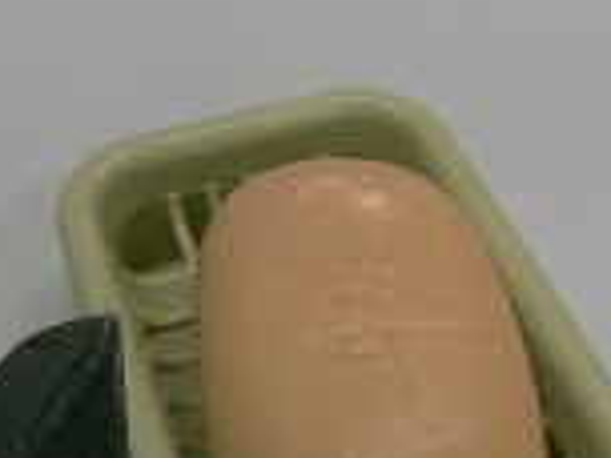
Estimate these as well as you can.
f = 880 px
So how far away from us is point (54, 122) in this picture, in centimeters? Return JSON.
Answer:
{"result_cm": 23}
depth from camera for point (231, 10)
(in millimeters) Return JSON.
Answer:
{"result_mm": 262}
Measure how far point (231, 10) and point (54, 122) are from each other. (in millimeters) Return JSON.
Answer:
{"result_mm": 65}
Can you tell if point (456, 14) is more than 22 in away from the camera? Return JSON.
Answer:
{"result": false}
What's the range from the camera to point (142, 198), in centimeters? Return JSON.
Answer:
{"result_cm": 18}
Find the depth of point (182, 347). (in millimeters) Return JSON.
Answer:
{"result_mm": 172}
